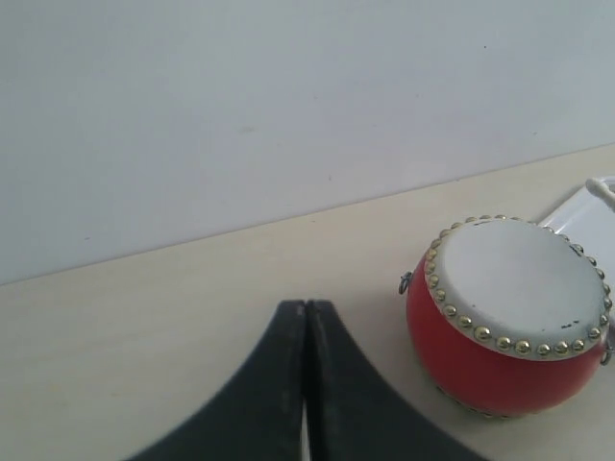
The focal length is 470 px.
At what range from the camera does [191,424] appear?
0.067 meters

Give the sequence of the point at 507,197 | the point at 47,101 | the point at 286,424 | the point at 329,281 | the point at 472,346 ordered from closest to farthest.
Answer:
the point at 286,424 → the point at 472,346 → the point at 47,101 → the point at 329,281 → the point at 507,197

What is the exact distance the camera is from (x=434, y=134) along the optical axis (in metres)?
0.529

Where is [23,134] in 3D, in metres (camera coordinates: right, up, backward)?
(-0.226, 0.059, -0.383)

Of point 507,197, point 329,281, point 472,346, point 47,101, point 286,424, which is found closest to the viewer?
point 286,424

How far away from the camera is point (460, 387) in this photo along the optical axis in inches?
13.58

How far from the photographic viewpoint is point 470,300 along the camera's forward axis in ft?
1.056

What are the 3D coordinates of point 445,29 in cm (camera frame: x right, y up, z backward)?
(12.9, 16.7, -44.2)

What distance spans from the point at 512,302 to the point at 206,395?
0.249 m

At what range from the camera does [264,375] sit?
0.081 m

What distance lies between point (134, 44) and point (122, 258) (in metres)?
0.235

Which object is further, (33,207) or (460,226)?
(33,207)

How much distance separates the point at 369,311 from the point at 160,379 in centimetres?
19.3

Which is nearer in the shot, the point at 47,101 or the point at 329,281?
the point at 47,101

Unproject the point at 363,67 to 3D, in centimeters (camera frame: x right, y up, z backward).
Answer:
(5.3, 13.1, -44.1)

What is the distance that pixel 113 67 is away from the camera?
370mm

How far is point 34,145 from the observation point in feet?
1.286

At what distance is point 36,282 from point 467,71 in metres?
0.485

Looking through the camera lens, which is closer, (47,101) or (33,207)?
(47,101)

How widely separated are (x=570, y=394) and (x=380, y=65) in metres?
0.308

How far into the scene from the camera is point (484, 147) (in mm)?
570

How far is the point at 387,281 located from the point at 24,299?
0.357m

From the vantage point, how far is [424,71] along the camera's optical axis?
46.6 cm
